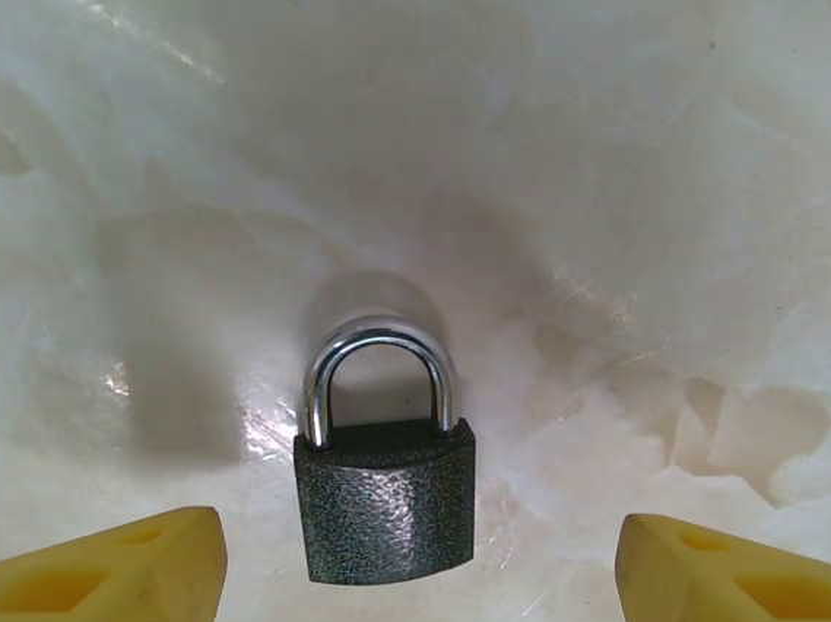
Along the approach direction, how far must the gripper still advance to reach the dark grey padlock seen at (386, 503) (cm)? 0.8 centimetres.
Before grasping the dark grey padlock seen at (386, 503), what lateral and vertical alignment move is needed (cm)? 0.6 centimetres left, 0.1 centimetres up.
